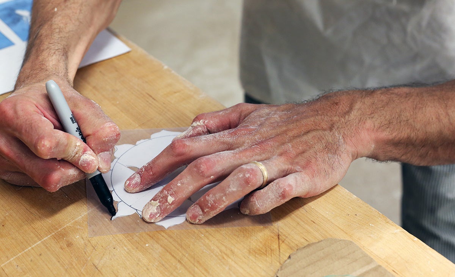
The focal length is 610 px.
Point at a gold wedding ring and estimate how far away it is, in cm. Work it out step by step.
Location: (263, 174)
Edge pixels: (259, 162), (264, 186)
Apparent size = sqrt((264 - 259)**2 + (186 - 162)**2) = 25 px
Physical size ~ 2.0 cm
Distance = focal length * physical size / apparent size = 610 * 2.0 / 25 = 48.8 cm
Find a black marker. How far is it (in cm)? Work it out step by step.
Location: (77, 133)
Edge pixels: (48, 80), (114, 214)
Apparent size = sqrt((114 - 48)**2 + (214 - 80)**2) = 149 px
Physical size ~ 12.0 cm
Distance = focal length * physical size / apparent size = 610 * 12.0 / 149 = 49.1 cm
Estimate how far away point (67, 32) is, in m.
0.616
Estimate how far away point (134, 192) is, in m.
0.513
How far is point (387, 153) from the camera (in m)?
0.556
